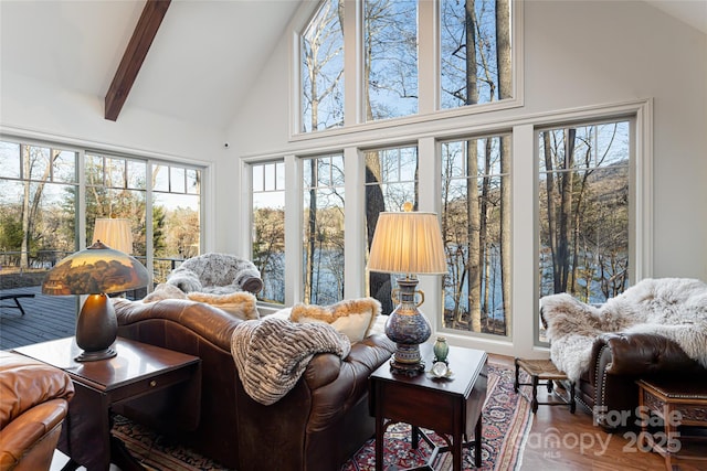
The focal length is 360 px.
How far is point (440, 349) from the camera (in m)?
1.79
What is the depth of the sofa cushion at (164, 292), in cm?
242.4
